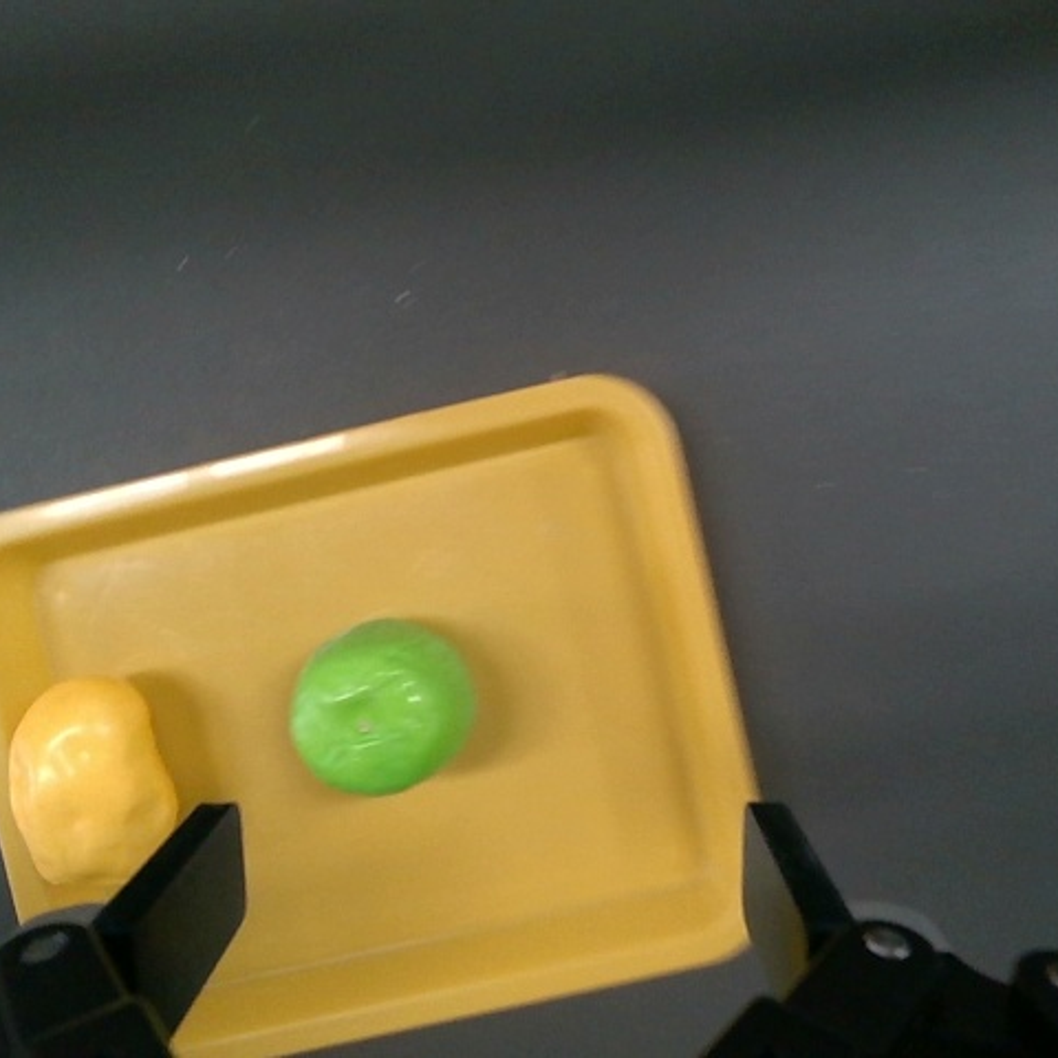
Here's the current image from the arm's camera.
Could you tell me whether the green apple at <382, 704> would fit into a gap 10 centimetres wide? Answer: Yes
